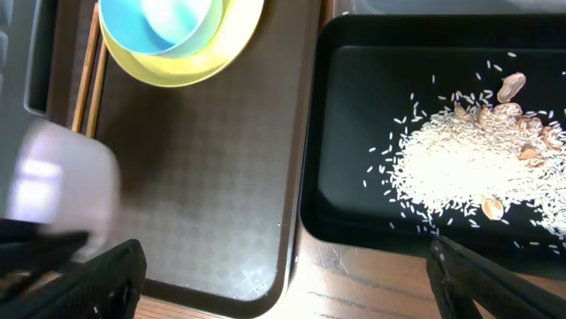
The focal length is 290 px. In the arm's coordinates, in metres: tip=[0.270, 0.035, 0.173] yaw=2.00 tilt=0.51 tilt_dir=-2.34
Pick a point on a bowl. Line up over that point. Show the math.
Bowl: pixel (162, 27)
Going straight down, the gripper lands at: (320, 203)
Gap right in the image ≈ -0.166 m
Gap up in the image ≈ 0.184 m
Image right, in the arm's axes = (cos(yaw), sin(yaw)) = (cos(2.00), sin(2.00)) = (-0.416, 0.909)
Image up, in the arm's axes = (-sin(yaw), cos(yaw)) = (-0.909, -0.416)
Move = gap right · image right + gap up · image up = -0.166 · (-0.416, 0.909) + 0.184 · (-0.909, -0.416) = (-0.098, -0.227) m
Goal = tip + move = (0.270, 0.035) + (-0.098, -0.227) = (0.172, -0.192) m
Distance to move = √((-0.098)² + (-0.227)²) = 0.247 m
Already lined up (within 0.02 m)? 0.247 ≥ 0.02, so no
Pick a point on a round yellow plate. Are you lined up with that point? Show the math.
Round yellow plate: pixel (165, 72)
Going straight down, the gripper lands at: (320, 203)
Gap right in the image ≈ -0.160 m
Gap up in the image ≈ 0.135 m
Image right, in the arm's axes = (cos(yaw), sin(yaw)) = (cos(2.00), sin(2.00)) = (-0.416, 0.909)
Image up, in the arm's axes = (-sin(yaw), cos(yaw)) = (-0.909, -0.416)
Move = gap right · image right + gap up · image up = -0.160 · (-0.416, 0.909) + 0.135 · (-0.909, -0.416) = (-0.056, -0.202) m
Goal = tip + move = (0.270, 0.035) + (-0.056, -0.202) = (0.214, -0.167) m
Distance to move = √((-0.056)² + (-0.202)²) = 0.210 m
Lined up (within 0.02 m)? 0.210 ≥ 0.02, so no
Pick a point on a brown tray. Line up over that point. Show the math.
Brown tray: pixel (205, 138)
Going straight down, the gripper lands at: (320, 203)
Gap right in the image ≈ -0.118 m
Gap up in the image ≈ 0.065 m
Image right, in the arm's axes = (cos(yaw), sin(yaw)) = (cos(2.00), sin(2.00)) = (-0.416, 0.909)
Image up, in the arm's axes = (-sin(yaw), cos(yaw)) = (-0.909, -0.416)
Move = gap right · image right + gap up · image up = -0.118 · (-0.416, 0.909) + 0.065 · (-0.909, -0.416) = (-0.010, -0.134) m
Goal = tip + move = (0.270, 0.035) + (-0.010, -0.134) = (0.260, -0.099) m
Distance to move = √((-0.010)² + (-0.134)²) = 0.134 m
Already lined up (within 0.02 m)? 0.134 ≥ 0.02, so no
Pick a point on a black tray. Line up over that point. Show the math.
Black tray: pixel (382, 53)
Going straight down, the gripper lands at: (320, 203)
Gap right in the image ≈ 0.059 m
Gap up in the image ≈ 0.140 m
Image right, in the arm's axes = (cos(yaw), sin(yaw)) = (cos(2.00), sin(2.00)) = (-0.416, 0.909)
Image up, in the arm's axes = (-sin(yaw), cos(yaw)) = (-0.909, -0.416)
Move = gap right · image right + gap up · image up = 0.059 · (-0.416, 0.909) + 0.140 · (-0.909, -0.416) = (-0.152, -0.005) m
Goal = tip + move = (0.270, 0.035) + (-0.152, -0.005) = (0.118, 0.030) m
Distance to move = √((-0.152)² + (-0.005)²) = 0.152 m
Already lined up (within 0.02 m)? 0.152 ≥ 0.02, so no
